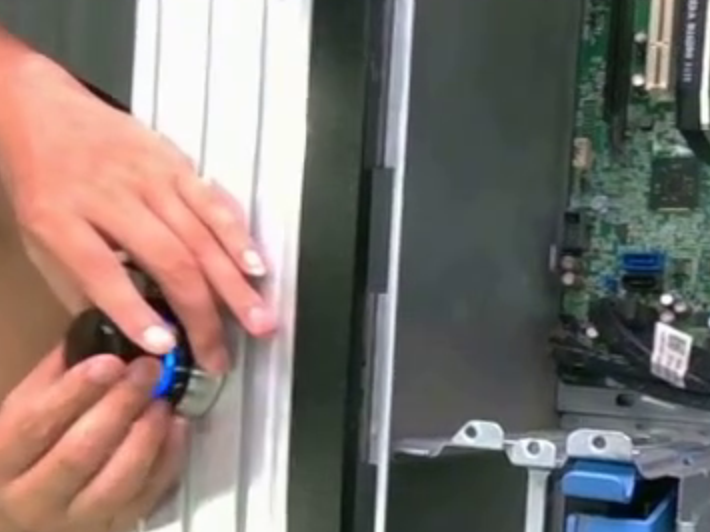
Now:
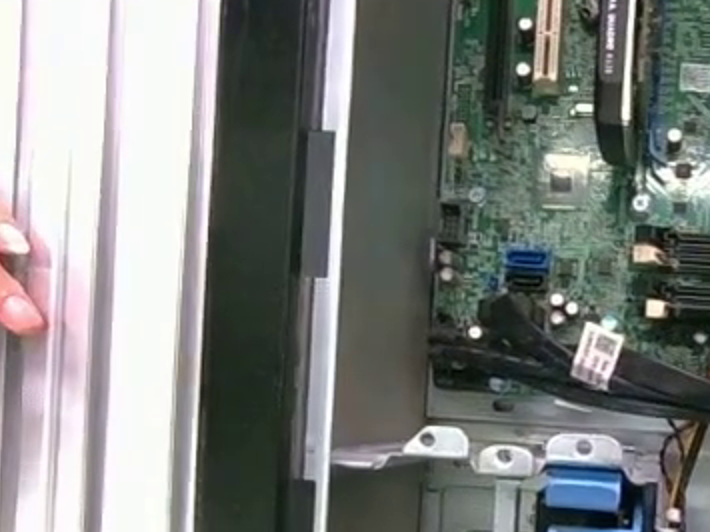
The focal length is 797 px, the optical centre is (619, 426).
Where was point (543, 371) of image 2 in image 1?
[629, 369]
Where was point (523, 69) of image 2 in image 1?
[637, 80]
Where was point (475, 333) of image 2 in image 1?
[591, 332]
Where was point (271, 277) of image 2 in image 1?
[340, 293]
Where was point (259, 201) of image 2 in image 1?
[332, 230]
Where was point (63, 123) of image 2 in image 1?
[284, 164]
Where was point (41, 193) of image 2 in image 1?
[268, 222]
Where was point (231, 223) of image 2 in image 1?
[313, 250]
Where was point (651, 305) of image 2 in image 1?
out of view
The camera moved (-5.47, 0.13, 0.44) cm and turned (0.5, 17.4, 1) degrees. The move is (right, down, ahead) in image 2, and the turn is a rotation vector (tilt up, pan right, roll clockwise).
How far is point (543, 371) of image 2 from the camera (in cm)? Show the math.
Same point in image 1: (629, 369)
Lens distortion: small
Corrected for the turn = (629, 369) rotated by (-0.5, -17.4, -1) degrees = (379, 376)
Shift in x = 379 − 543 = -164 px
Pixels from centre = 379 − 619 = -240 px
Depth = (focal length × move right − pixels from centre × move ahead) / shift = (797 × (-5.47) − (-240) × 0.44) / (-164) = (-4359.59 − (-105.6)) / (-164) = -4253.99 / (-164) = 25.9 cm
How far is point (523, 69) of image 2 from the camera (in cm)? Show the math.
Same point in image 1: (637, 80)
Lens distortion: small
Corrected for the turn = (637, 80) rotated by (-0.5, -17.4, -1) degrees = (383, 76)
Shift in x = 383 − 523 = -140 px
Pixels from centre = 383 − 619 = -236 px
Depth = (focal length × move right − pixels from centre × move ahead) / shift = (797 × (-5.47) − (-236) × 0.44) / (-140) = (-4359.59 − (-103.84)) / (-140) = -4255.75 / (-140) = 30.4 cm
